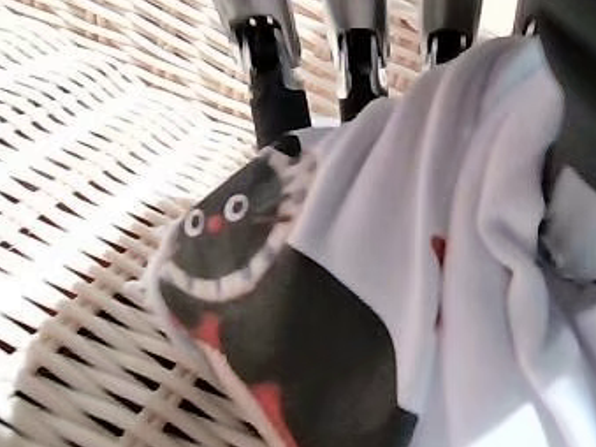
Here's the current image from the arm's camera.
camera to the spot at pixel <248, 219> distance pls I'd say 4.0 inches.
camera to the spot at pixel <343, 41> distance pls I'd say 5.9 inches.
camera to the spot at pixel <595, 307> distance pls I'd say 3.1 inches.
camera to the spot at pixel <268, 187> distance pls I'd say 4.0 inches.
